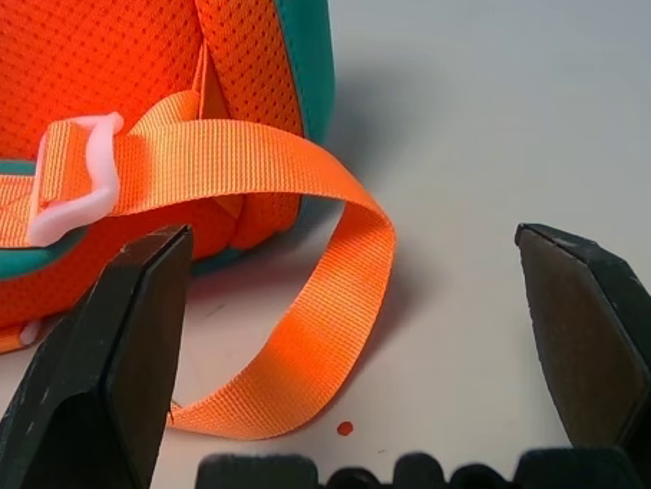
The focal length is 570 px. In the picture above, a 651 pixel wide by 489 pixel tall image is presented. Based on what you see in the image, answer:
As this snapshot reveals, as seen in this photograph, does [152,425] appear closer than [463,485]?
No

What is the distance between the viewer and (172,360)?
4.29 inches

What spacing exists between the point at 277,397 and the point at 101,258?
74 millimetres

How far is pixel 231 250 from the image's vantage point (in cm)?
21.3

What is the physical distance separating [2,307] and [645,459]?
0.607 ft

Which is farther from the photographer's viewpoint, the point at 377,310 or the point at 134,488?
the point at 377,310

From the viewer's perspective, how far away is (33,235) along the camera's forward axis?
15.0 centimetres

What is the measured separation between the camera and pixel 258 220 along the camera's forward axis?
20.2cm

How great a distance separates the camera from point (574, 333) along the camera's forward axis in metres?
0.10

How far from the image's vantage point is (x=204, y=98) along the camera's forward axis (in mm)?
172

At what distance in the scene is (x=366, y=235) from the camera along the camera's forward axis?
0.18 metres

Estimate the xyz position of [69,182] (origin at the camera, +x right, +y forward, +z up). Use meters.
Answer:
(-0.071, 0.153, 0.017)

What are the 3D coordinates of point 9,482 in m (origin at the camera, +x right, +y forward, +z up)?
(-0.036, 0.064, -0.027)

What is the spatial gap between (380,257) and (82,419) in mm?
114

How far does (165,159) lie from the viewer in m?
0.16

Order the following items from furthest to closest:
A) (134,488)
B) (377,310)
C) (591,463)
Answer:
(377,310) > (134,488) > (591,463)

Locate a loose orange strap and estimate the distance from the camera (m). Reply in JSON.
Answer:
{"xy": [347, 293], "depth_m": 0.177}

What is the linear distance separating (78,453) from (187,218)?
11.7 cm
